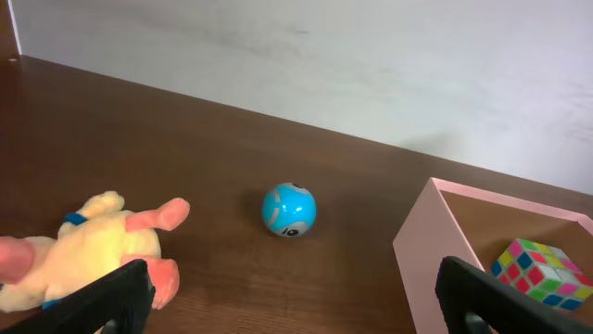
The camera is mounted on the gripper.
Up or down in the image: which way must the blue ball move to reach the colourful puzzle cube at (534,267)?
down

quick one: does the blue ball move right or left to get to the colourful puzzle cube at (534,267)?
right

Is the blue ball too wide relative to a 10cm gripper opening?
no

